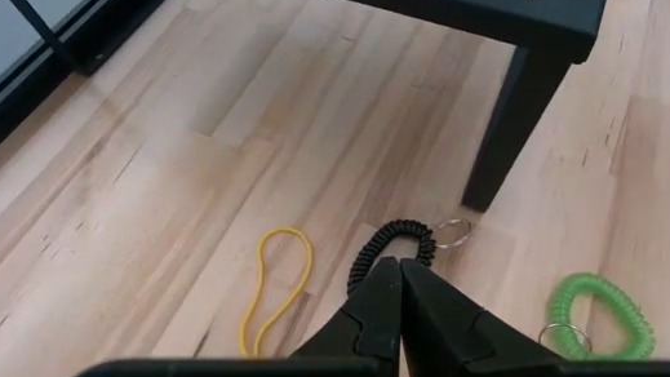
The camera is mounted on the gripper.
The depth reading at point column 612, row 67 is 29.2 centimetres.
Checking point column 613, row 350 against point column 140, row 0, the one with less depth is point column 613, row 350.
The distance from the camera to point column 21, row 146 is 29.9 centimetres.
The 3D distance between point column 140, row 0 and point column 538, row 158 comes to 33.8 centimetres.
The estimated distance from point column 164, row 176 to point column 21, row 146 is 10.9 centimetres.
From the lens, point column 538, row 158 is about 26.0 centimetres away.
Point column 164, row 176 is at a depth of 27.7 centimetres.
